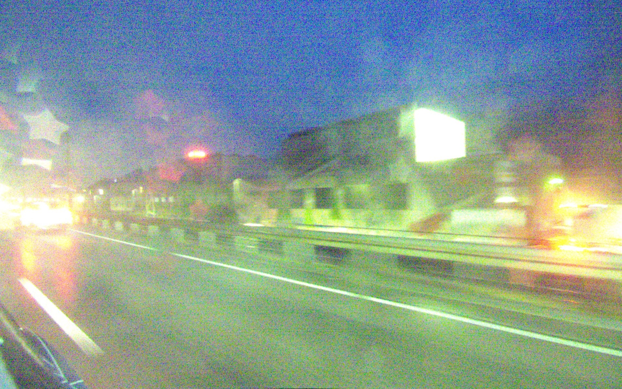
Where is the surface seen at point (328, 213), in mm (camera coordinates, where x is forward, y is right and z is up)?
(39081, 2700, -2399)

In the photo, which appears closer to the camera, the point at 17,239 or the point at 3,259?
the point at 3,259

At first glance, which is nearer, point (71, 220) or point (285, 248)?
point (71, 220)

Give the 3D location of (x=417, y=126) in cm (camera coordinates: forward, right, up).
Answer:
(3048, 1051, 614)

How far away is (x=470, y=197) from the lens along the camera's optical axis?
88.9 feet

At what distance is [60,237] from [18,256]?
517 cm

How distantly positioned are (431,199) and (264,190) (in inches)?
1030

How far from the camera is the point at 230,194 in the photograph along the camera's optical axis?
56165 mm

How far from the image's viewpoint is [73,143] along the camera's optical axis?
41.1m

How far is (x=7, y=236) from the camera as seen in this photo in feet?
45.5

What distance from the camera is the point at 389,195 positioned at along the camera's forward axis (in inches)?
1300

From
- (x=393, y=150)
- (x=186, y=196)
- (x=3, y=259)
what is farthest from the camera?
(x=186, y=196)

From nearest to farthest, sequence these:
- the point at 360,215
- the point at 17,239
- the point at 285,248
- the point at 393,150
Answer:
the point at 17,239 → the point at 285,248 → the point at 393,150 → the point at 360,215

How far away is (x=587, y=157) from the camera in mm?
20551

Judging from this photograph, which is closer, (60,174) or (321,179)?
(60,174)

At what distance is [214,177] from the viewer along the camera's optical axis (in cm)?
6019

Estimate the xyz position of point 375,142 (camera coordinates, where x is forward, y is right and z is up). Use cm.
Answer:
(3389, 726, 520)

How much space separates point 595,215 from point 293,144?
31.6 meters

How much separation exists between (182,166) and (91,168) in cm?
3192

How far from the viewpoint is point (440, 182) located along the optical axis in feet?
94.9

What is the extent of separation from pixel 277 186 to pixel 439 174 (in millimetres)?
23734

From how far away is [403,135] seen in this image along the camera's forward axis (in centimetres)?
3158

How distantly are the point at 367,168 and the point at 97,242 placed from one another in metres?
27.5
